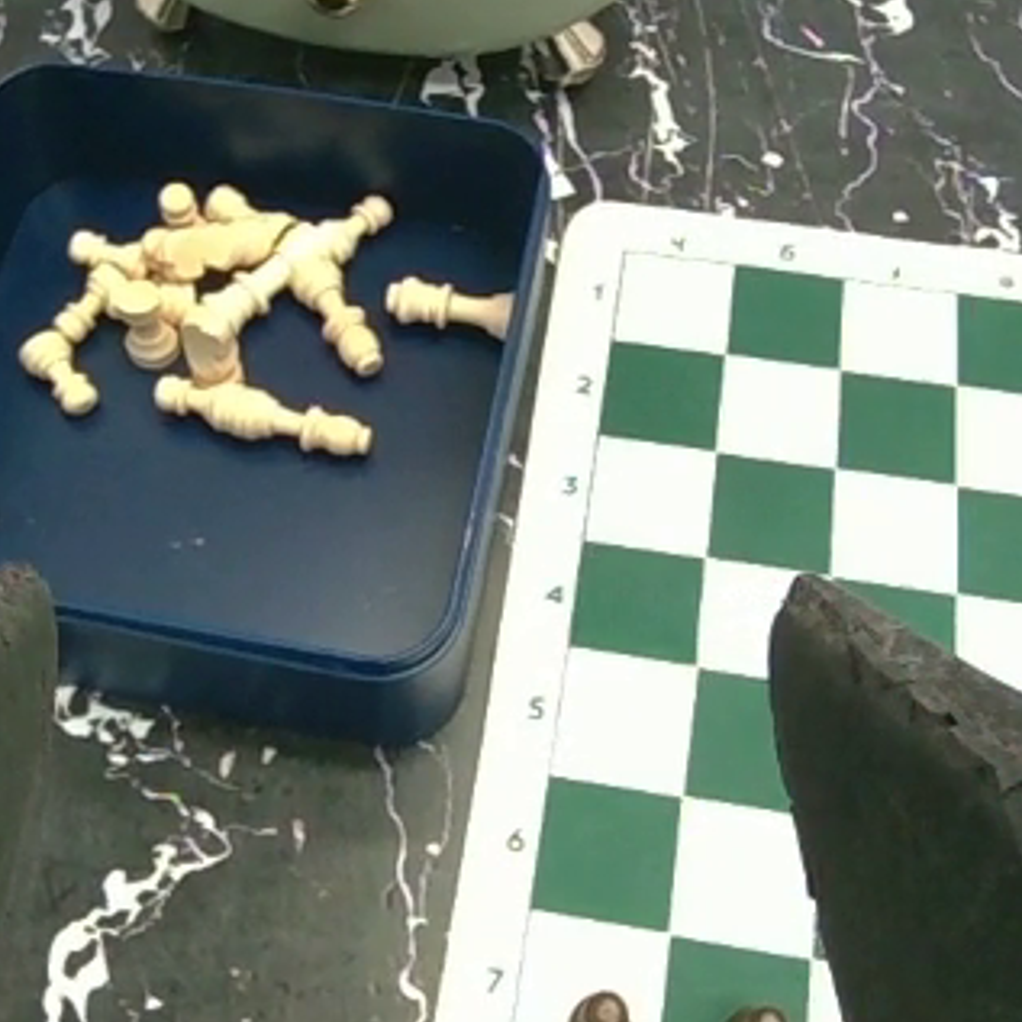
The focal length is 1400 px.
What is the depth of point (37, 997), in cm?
35.9
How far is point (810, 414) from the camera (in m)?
0.441
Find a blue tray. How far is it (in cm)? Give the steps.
Pixel: (259, 569)
Edge pixels: (107, 694), (228, 84)
Apparent size = √((228 − 107)² + (694 − 84)²) = 622 px
Real size ≈ 19.7 cm
Depth = focal length × real size ÷ apparent size = 1400 × 19.7 ÷ 622 = 44.3 cm
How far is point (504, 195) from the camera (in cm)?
45.4
